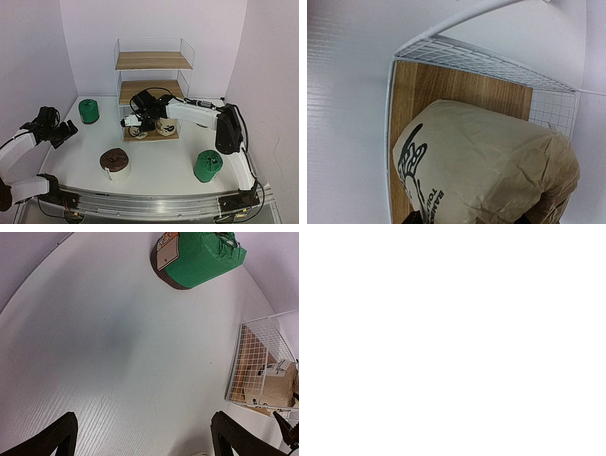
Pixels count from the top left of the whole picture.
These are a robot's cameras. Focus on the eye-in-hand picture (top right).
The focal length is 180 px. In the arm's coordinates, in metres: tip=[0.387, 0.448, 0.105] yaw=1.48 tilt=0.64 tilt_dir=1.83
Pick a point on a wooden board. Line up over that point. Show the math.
Wooden board: pixel (459, 95)
Going straight down, the gripper lands at: (464, 220)
Gap right in the picture ≈ 0.058 m (measured parallel to the ground, though from here the point appears left of the landing spot)
Gap up in the picture ≈ 0.059 m
Picture right, in the arm's axes = (cos(yaw), sin(yaw)) = (cos(1.48), sin(1.48)) = (0.091, 0.996)
Picture up, in the arm's axes = (-sin(yaw), cos(yaw)) = (-0.996, 0.091)
Move = gap right * picture right + gap up * picture up = 0.058 * (0.091, 0.996) + 0.059 * (-0.996, 0.091) = (-0.053, 0.063) m
Target = tip + move = (0.387, 0.448) + (-0.053, 0.063) = (0.334, 0.511) m
Length of the move = sqrt((-0.053)^2 + 0.063^2) = 0.082 m
Lined up before the move (within 0.02 m)? 0.082 >= 0.02, so no
